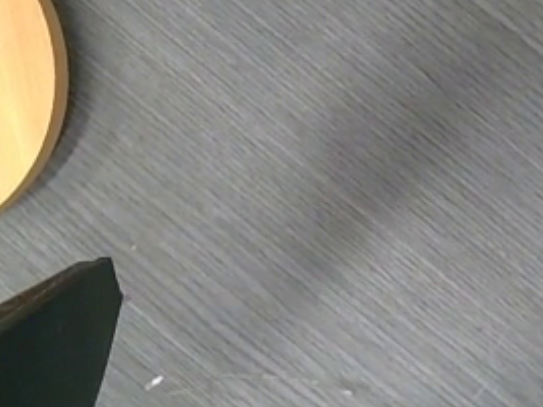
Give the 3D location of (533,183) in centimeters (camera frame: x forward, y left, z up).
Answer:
(28.0, -9.5, 0.7)

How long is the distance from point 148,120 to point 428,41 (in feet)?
0.350

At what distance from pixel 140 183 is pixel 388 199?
93 millimetres

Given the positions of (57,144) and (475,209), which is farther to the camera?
(57,144)

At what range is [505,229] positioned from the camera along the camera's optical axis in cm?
28.4

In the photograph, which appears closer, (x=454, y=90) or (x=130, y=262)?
(x=454, y=90)

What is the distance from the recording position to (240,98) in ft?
0.961

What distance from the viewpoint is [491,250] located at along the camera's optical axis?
286 mm

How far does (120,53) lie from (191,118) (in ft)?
0.116

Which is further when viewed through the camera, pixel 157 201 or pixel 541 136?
pixel 157 201

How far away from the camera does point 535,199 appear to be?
0.921 ft

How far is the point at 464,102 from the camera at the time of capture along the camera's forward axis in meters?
0.280

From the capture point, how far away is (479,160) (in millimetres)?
282

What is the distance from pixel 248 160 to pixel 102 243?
6.6 centimetres

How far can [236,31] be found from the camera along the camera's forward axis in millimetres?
289

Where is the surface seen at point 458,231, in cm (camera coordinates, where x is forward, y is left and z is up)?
(28.7, -6.9, -1.0)

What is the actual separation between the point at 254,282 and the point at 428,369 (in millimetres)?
74

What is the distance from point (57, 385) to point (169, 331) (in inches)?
7.36

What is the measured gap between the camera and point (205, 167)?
29.9 cm

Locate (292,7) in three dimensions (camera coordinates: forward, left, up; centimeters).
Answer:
(28.5, -0.8, 7.1)

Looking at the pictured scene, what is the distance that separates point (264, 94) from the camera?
0.955 feet
